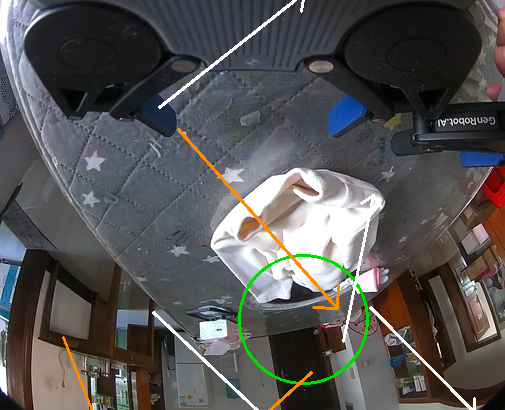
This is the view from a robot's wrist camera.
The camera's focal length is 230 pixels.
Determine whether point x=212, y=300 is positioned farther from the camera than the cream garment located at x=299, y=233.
yes
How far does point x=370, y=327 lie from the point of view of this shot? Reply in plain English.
Point x=370, y=327 sits about 2972 millimeters away.
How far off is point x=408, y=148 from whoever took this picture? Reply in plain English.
143 millimeters, roughly.
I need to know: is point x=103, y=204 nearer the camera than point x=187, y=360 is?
yes
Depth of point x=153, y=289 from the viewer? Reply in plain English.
396 millimeters.
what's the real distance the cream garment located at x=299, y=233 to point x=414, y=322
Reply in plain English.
Roughly 3470 millimeters in a straight line.
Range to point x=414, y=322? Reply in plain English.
Somewhere near 2282 millimeters.
